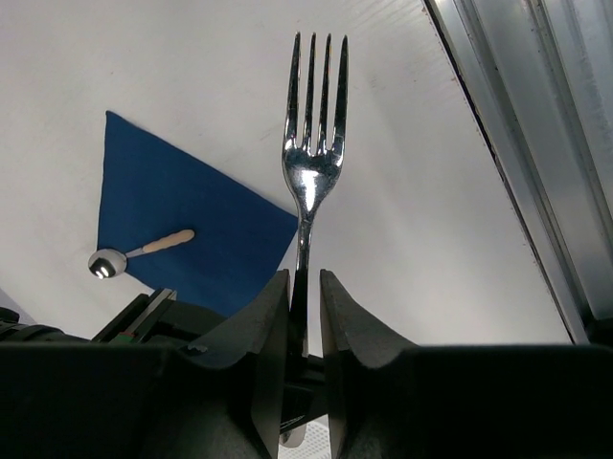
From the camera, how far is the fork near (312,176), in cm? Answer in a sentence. The distance from the camera to the fork near (312,176) is 13 cm.
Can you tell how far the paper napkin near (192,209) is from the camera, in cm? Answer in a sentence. Looking through the camera, the paper napkin near (192,209) is about 36 cm away.
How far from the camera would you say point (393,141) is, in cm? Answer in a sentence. From the lens, point (393,141) is about 27 cm away.
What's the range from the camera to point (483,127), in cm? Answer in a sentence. Relative to the camera, point (483,127) sits at a depth of 25 cm.
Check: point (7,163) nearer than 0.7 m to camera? yes
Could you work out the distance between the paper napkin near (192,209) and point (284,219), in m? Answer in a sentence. Between the paper napkin near (192,209) and point (284,219), the distance is 0.09 m.
